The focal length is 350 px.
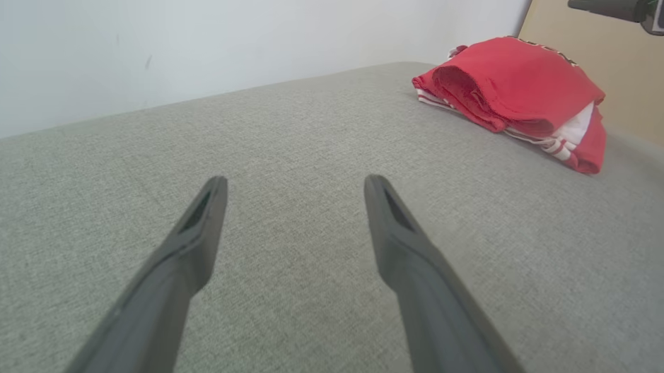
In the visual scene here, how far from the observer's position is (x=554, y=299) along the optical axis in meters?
0.196

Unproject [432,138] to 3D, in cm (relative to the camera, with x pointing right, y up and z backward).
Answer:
(9.2, 4.5, -32.9)

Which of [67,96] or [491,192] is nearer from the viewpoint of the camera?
[491,192]

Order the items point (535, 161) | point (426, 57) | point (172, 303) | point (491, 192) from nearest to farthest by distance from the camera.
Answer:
point (172, 303)
point (491, 192)
point (535, 161)
point (426, 57)

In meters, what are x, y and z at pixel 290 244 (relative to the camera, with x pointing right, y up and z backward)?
(-0.022, -0.031, -0.181)

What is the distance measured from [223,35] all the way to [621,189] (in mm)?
502

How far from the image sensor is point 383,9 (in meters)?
0.707

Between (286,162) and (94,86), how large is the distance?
0.324 metres

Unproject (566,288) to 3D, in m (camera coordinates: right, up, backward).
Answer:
(0.131, -0.057, -0.206)

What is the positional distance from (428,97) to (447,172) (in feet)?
0.481

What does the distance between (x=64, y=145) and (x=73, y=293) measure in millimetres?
140

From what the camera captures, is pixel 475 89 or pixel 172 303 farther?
pixel 475 89

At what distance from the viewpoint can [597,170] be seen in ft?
1.061

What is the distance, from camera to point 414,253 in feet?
0.271

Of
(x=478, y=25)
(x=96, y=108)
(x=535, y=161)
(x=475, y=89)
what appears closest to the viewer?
(x=535, y=161)

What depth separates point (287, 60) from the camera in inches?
23.53

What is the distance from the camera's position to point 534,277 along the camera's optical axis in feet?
0.674

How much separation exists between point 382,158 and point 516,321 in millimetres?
142

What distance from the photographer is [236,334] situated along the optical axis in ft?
0.447

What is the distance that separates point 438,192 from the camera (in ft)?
0.830

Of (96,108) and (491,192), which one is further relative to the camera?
(96,108)

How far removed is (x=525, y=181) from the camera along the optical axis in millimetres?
293

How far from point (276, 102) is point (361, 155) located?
124 millimetres
